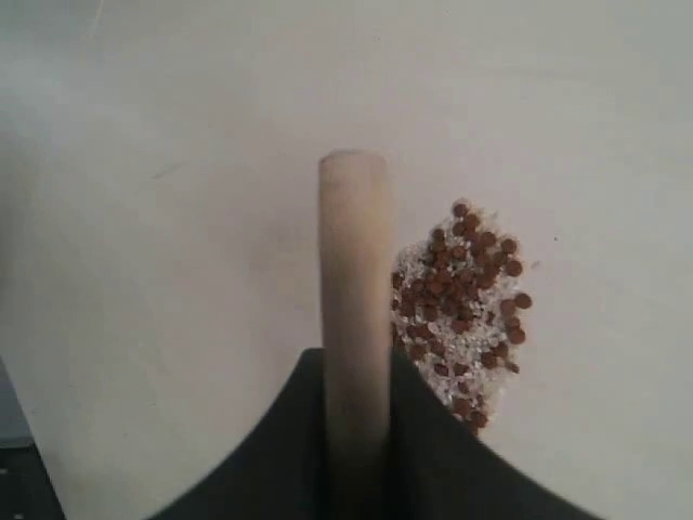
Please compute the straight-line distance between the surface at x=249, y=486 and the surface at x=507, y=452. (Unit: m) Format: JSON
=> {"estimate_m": 0.212}
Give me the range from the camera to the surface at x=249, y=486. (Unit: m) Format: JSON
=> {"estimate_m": 0.070}
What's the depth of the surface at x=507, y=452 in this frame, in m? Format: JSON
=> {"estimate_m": 0.251}
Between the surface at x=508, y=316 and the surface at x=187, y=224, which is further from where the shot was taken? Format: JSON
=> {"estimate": "surface at x=187, y=224"}
